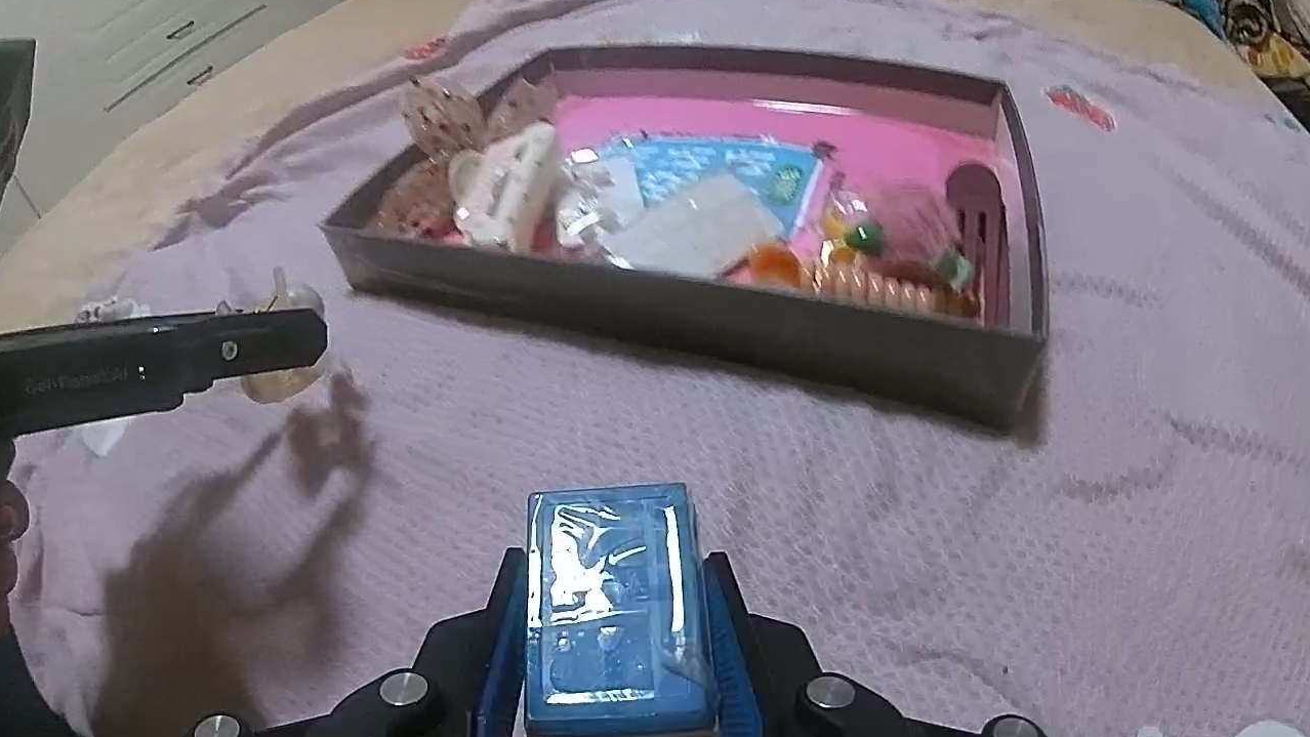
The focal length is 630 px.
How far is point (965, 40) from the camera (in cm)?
39.9
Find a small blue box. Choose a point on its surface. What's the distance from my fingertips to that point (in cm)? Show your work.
Where the fingertips would meet: pixel (621, 589), depth: about 12.9 cm
Small blue box: pixel (615, 614), depth: about 9.5 cm
Forward = object depth - fingertip depth = 9.5 - 12.9 = -3.4 cm
Right of the fingertips: about -0.1 cm
Down from the fingertips: about -0.5 cm
Straight-line distance = sqrt(forward^2 + right^2 + down^2) = sqrt((-3.4)^2 + (-0.1)^2 + (-0.5)^2) = 3.4 cm
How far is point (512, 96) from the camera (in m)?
0.288
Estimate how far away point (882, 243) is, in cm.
19.0
